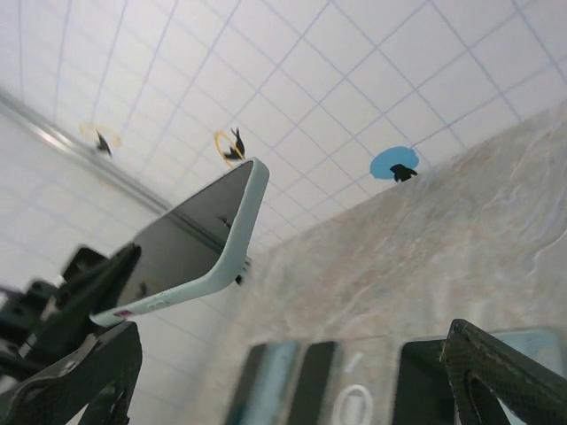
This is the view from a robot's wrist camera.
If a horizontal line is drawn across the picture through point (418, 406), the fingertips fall above it.
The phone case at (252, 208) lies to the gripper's left.
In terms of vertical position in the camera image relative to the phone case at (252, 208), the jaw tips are further down.
